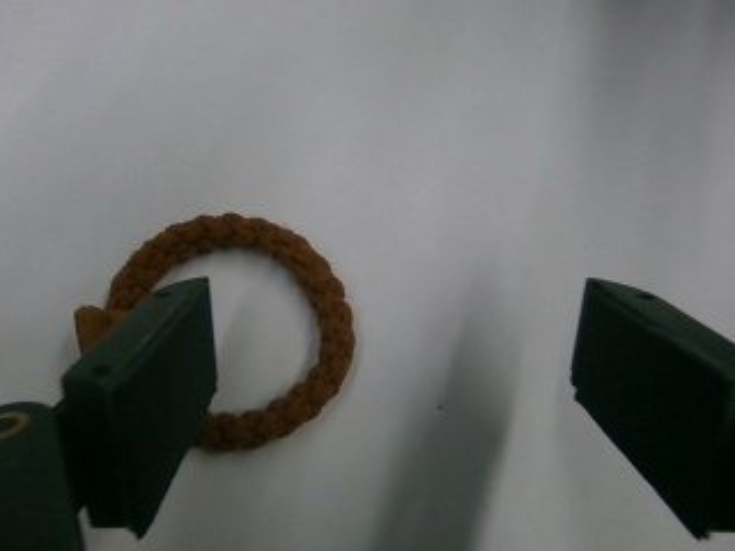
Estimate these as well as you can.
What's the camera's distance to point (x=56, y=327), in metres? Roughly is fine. 0.11m.
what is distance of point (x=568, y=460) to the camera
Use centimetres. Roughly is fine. 12cm.
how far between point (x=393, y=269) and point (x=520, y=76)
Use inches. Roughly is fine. 3in.
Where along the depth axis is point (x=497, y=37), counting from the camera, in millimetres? 165mm.
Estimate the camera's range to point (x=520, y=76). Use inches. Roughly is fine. 6in.
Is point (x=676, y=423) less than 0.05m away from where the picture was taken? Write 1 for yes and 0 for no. 0
